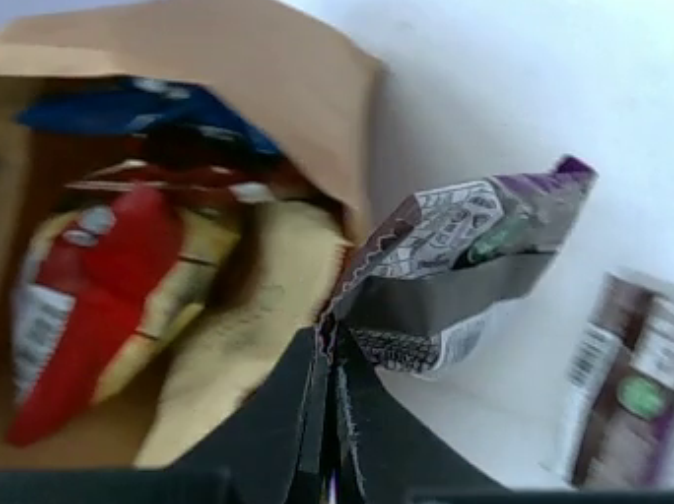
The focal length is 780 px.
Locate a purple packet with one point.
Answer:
[470,252]

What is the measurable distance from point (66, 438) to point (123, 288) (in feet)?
0.32

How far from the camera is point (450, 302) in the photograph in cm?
16.4

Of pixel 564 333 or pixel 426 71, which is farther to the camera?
pixel 426 71

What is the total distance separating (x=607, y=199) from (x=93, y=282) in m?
0.28

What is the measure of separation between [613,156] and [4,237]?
1.089ft

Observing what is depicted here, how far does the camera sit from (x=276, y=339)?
0.42 metres

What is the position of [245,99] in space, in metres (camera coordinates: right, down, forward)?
(-0.041, -0.069, 0.348)

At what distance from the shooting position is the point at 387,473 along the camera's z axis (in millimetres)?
78

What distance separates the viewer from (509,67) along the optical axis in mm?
495

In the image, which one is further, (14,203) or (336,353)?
(14,203)

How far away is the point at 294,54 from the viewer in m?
0.44

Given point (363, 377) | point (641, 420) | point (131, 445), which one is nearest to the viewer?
point (363, 377)

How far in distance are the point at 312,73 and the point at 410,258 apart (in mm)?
311

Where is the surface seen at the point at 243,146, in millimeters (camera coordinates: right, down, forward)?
(-52, -58, 427)

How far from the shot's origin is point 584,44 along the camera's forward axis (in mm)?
454

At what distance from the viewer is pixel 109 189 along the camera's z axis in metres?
0.42

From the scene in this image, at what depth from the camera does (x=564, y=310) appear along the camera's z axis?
0.43 metres
